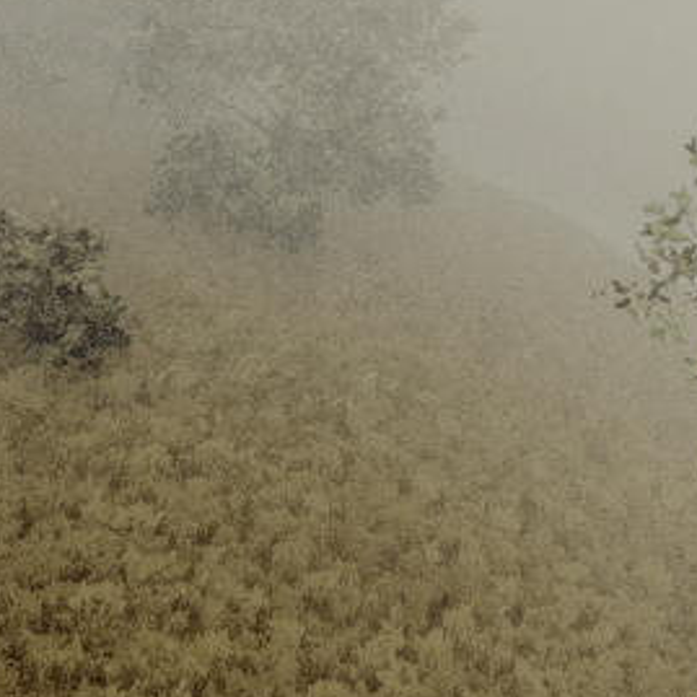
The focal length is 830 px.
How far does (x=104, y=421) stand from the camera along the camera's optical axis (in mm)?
14807

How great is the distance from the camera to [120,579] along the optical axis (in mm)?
12120

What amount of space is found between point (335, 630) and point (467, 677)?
1.91 m

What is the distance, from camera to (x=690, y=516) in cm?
1657

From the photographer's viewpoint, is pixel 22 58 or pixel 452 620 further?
pixel 22 58

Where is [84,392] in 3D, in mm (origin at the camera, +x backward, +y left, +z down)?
(-15686, 4428, 587)

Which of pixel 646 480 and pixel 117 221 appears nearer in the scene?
pixel 646 480

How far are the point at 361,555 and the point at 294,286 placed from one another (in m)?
10.8

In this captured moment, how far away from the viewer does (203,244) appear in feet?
80.6

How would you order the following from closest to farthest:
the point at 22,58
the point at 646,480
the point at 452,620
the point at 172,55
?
the point at 452,620 < the point at 646,480 < the point at 172,55 < the point at 22,58

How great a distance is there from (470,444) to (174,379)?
5974mm

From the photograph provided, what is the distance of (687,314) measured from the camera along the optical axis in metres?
30.8

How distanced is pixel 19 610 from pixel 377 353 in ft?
35.0

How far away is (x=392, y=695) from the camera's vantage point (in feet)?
37.1

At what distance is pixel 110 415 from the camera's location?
14.9 m

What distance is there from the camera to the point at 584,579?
14.3 meters

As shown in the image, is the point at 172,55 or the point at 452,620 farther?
the point at 172,55

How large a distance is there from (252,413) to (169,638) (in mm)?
5669

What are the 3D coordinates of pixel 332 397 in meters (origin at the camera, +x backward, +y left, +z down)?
(-17.25, 0.20, 0.85)

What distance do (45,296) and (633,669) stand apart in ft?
38.3

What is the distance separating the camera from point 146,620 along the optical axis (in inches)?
461

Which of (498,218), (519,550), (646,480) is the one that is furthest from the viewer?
(498,218)
